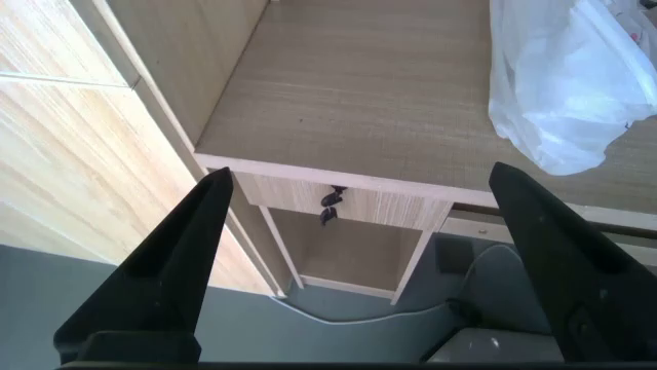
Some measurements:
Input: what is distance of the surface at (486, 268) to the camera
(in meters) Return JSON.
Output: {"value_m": 1.05}
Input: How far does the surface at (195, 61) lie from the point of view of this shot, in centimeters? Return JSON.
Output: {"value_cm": 39}
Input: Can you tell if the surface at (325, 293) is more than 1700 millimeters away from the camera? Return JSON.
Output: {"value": false}
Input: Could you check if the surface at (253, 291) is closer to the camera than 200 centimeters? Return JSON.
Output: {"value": true}
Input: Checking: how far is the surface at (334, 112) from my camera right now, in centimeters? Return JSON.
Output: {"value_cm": 43}
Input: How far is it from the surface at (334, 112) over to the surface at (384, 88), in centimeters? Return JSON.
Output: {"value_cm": 8}
